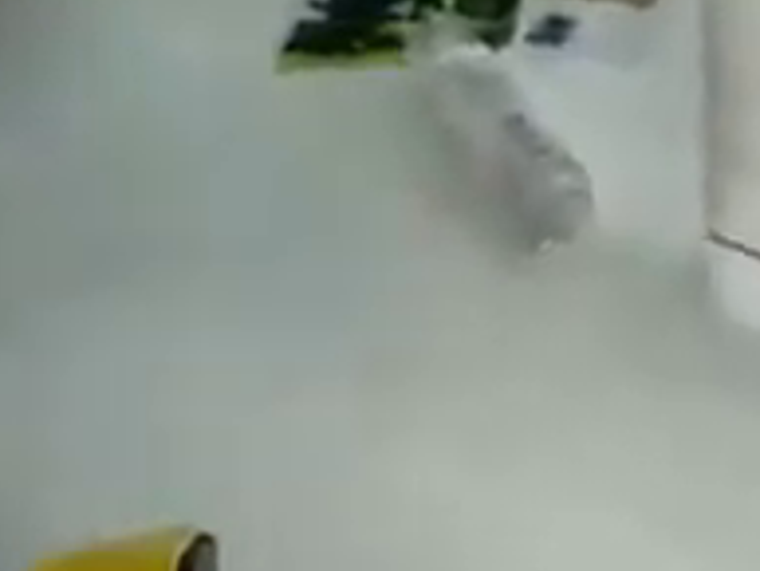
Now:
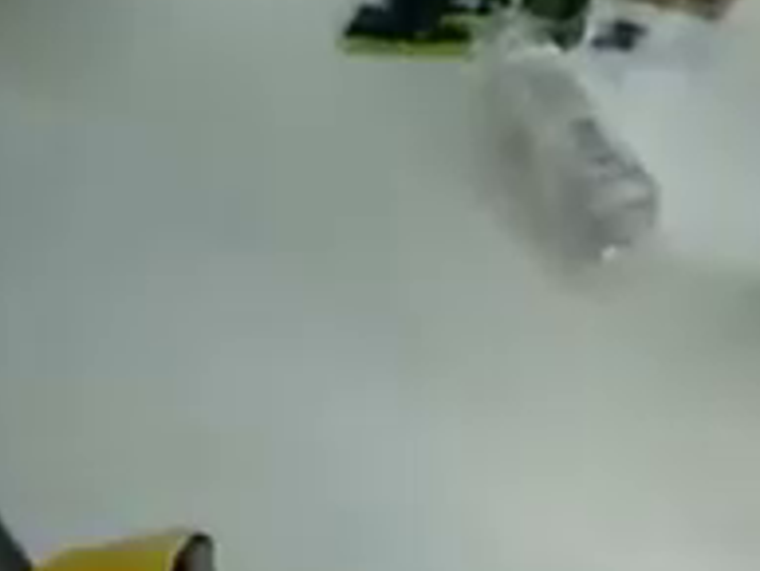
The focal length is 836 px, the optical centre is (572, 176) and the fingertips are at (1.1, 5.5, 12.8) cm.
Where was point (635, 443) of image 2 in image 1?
[585, 430]
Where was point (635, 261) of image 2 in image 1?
[576, 250]
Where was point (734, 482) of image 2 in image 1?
[685, 464]
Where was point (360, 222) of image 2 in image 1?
[307, 233]
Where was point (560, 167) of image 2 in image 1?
[495, 163]
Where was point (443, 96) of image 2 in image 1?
[382, 103]
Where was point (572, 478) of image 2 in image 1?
[526, 469]
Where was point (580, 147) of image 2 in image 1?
[513, 142]
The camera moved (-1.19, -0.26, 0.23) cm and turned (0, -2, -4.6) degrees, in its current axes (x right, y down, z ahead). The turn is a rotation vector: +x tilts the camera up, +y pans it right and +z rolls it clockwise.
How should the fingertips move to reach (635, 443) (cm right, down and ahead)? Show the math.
Match in image 1: (585, 430)
Lens distortion: too large to triangulate
Estimated depth ~ 22.0 cm
Right of the camera ~ 1.7 cm
Down from the camera ~ 7.3 cm
From the fingertips = (right, down, depth) - fingertips = (1.7, 7.3, 22.0) - (1.1, 5.5, 12.8) = (0.6, 1.8, 9.2) cm
Between the fingers? no
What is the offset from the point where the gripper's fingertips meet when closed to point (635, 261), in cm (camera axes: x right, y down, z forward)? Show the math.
Match in image 1: (576, 250)
Lens distortion: small
Corrected for the turn = (576, 250) rotated by (0, 2, 4.6) degrees = (599, 251)
Parallax in x = 599 - 635 = -36 px
Pixels from centre = 599 - 572 = 27 px
Depth = (focal length * move right - pixels from centre * move ahead) / parallax = (836 * (-1.19) - 27 * 0.23) / (-36) = (-994.84 - 6.21) / (-36) = -1001.05 / (-36) = 27.8 cm
Right of the camera = (x - centre x) * depth / focal length = (635 - 572) * 27.8 / 836 = 2.1 cm
Down from the camera = (y - centre y) * depth / focal length = (261 - 176) * 27.8 / 836 = 2.8 cm
From the fingertips = (right, down, depth) - fingertips = (2.1, 2.8, 27.8) - (1.1, 5.5, 12.8) = (1.0, -2.7, 15.0) cm
Between the fingers? no
